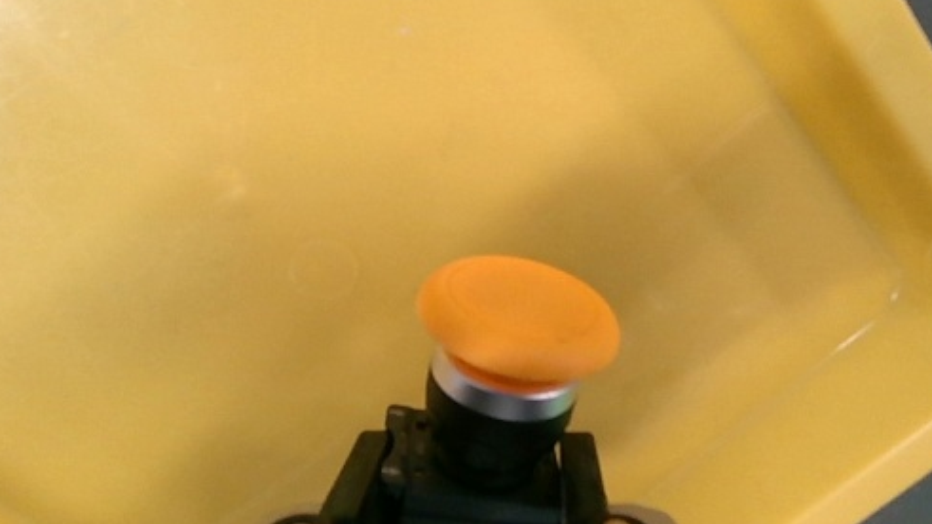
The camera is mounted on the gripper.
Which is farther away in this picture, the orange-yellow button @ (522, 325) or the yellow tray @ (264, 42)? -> the yellow tray
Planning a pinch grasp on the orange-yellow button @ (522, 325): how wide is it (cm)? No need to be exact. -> 4 cm
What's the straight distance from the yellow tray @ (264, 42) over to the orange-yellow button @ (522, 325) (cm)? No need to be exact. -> 8 cm
